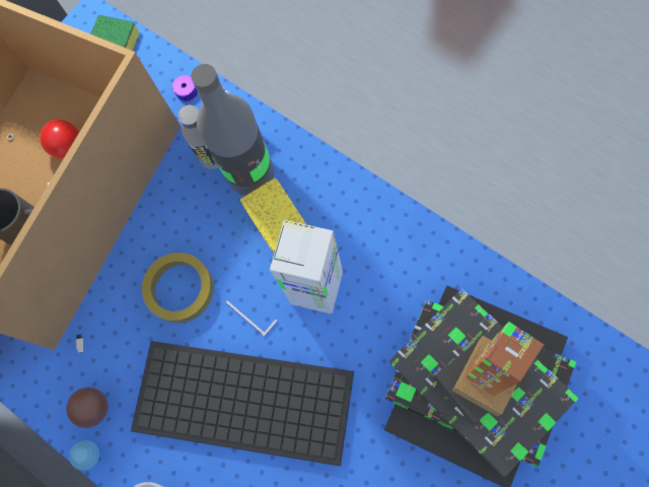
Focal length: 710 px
camera range to the spot at pixel column 79, row 24 (inches)	48.0
depth at the keyboard near column 244, row 403 (inches)	39.1
measured depth of the hex key near column 250, row 322 (inches)	40.9
estimated depth of the spot at pixel column 367, row 459 (inches)	38.4
nearest to cam (the book near column 490, row 430|the sponge near column 271, row 210)	book
range delta the spot at pixel column 4, row 376 minus the spot at pixel column 526, row 451 (inches)	6.2
the spot at pixel column 59, row 43 observed depth (inches)	39.8
the spot at pixel column 14, row 72 distance from lens (inches)	46.0
